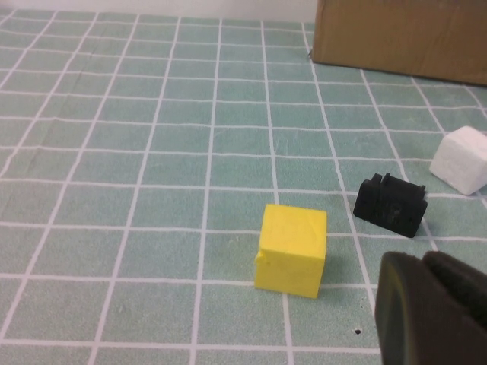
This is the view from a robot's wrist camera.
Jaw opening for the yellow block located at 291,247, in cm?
about 3.5 centimeters
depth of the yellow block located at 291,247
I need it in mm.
about 239 millimeters
